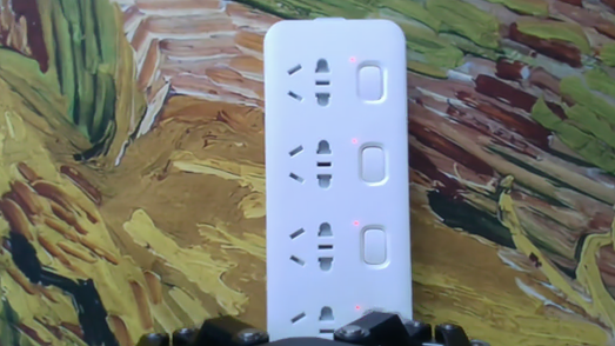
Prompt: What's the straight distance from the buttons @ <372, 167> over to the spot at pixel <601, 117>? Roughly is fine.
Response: 0.14 m

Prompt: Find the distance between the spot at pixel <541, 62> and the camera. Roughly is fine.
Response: 0.30 m

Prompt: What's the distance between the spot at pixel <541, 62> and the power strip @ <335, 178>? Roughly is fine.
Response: 0.14 m

